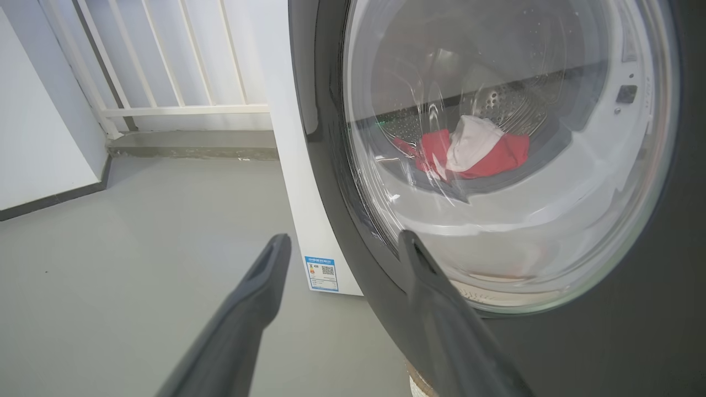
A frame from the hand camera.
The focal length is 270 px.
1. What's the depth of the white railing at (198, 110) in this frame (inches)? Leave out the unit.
47.8
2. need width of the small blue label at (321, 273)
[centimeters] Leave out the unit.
6.8
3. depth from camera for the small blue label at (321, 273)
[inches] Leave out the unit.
23.2
